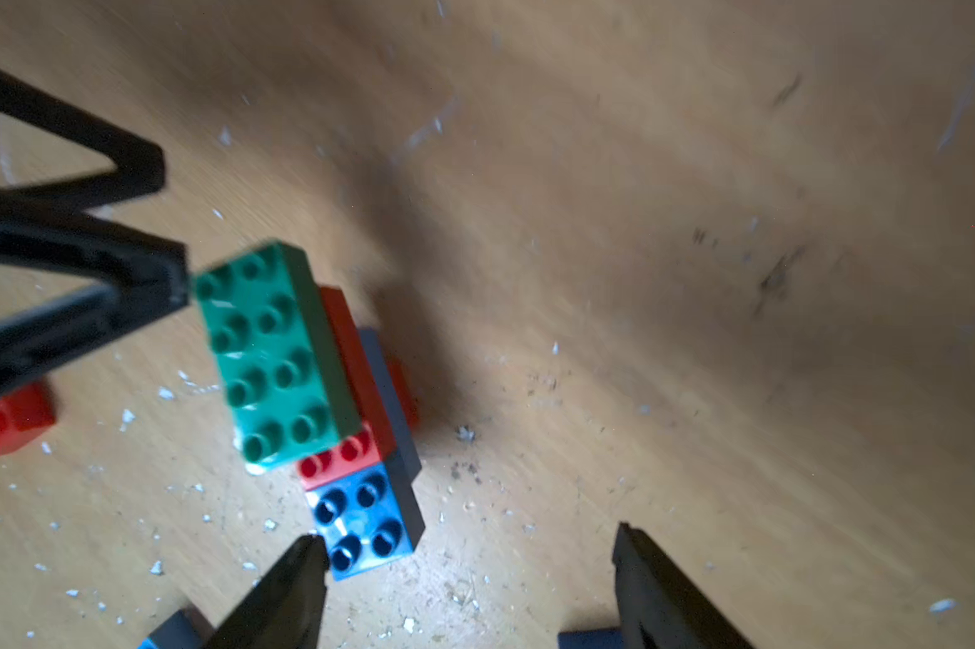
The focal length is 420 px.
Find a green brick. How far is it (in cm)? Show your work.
Position in the image: (275, 354)
Opposite edges: (244, 253), (306, 457)
Apparent span = sqrt((306 - 244)^2 + (457 - 253)^2) = 213 px
Actual span ≈ 6.1 cm
Depth = focal length * actual span / apparent span = 420 * 6.1 / 213 = 12.0 cm
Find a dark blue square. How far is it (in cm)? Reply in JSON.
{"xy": [364, 520], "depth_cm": 14.6}
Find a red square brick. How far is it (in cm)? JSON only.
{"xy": [5, 423], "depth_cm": 21.7}
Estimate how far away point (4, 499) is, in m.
0.237
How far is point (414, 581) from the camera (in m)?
0.203
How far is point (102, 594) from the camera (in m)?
0.227
